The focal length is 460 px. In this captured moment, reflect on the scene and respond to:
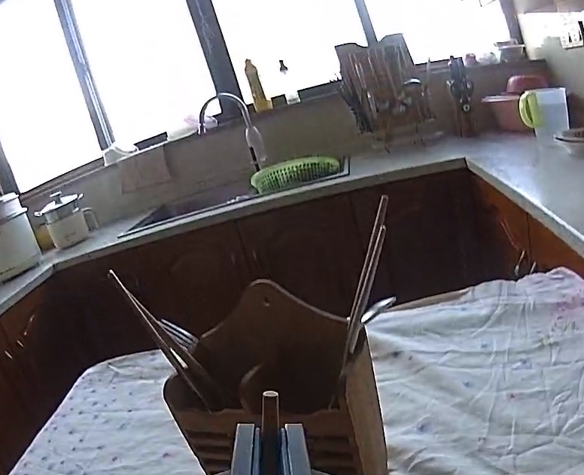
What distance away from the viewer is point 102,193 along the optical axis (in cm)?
190.4

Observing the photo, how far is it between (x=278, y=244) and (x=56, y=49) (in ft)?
4.99

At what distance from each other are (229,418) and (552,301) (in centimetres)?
41.2

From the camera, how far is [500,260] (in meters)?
1.02

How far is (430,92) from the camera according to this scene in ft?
5.09

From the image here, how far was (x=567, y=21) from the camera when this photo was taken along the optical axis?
1.23 m

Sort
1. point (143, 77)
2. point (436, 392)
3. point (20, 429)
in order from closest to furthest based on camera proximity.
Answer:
point (436, 392) < point (20, 429) < point (143, 77)

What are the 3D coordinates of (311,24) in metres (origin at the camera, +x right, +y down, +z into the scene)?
(0.088, -0.877, 1.755)

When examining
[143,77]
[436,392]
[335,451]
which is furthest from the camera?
[143,77]

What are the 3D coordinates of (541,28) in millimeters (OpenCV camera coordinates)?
(940, -828, 1451)

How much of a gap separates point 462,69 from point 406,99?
255 millimetres

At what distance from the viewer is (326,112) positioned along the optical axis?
1.71 metres

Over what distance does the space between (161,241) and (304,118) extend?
2.389ft

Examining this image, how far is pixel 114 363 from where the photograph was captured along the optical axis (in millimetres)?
646

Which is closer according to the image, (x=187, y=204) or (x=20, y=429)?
(x=20, y=429)

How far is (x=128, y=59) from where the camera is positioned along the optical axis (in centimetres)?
187.7

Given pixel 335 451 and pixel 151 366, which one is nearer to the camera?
pixel 335 451

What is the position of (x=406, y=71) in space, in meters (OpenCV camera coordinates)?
(0.397, -0.590, 1.517)

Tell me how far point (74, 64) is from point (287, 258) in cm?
142.1

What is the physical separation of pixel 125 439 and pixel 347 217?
3.053ft

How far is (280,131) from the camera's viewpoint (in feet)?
5.74

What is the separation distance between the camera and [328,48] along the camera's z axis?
1774 millimetres

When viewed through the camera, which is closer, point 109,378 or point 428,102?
point 109,378
